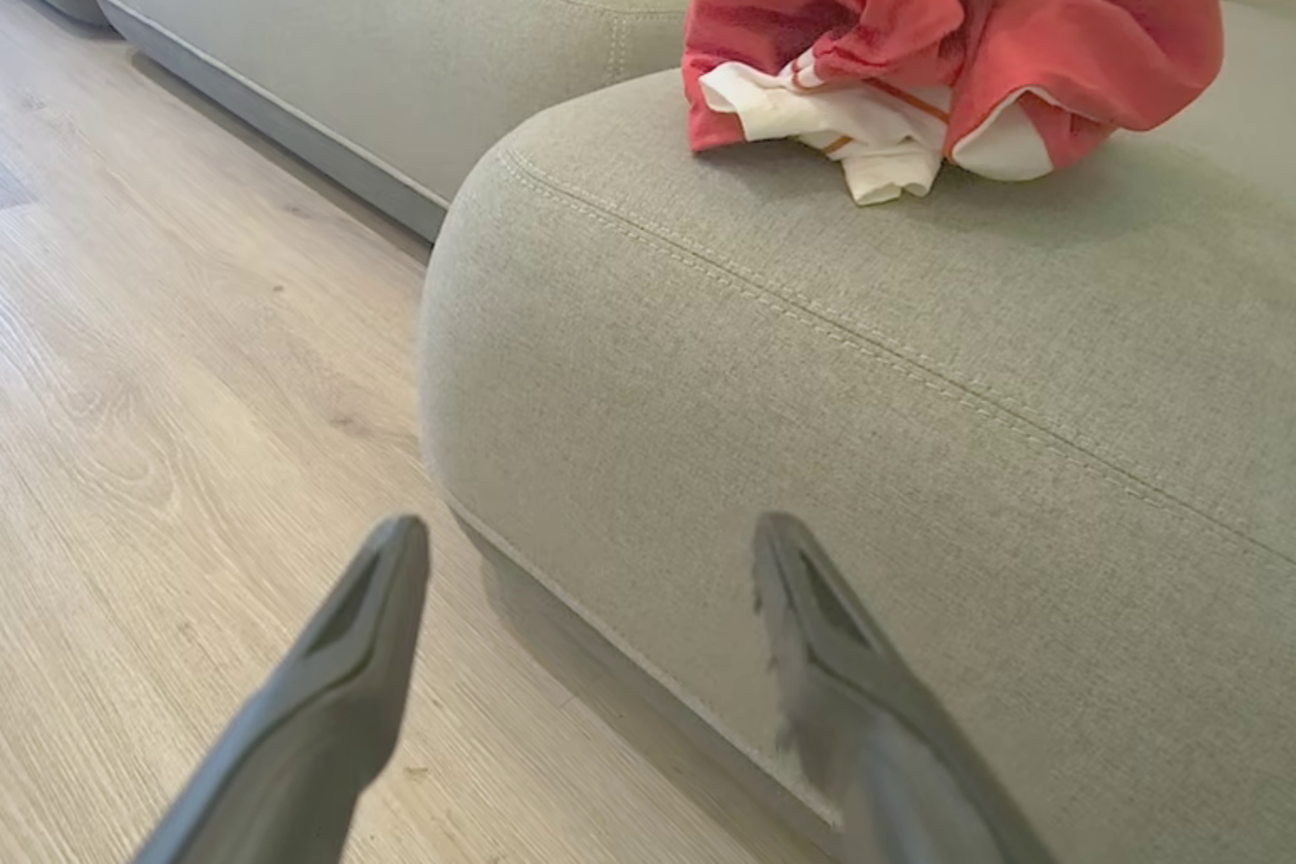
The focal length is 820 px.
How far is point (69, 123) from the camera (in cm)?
114.5
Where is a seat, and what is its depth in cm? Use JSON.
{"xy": [1056, 450], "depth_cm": 28.2}
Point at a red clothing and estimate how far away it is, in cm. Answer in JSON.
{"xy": [971, 12], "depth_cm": 32.1}
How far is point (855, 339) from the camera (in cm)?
31.6
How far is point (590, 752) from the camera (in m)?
0.534
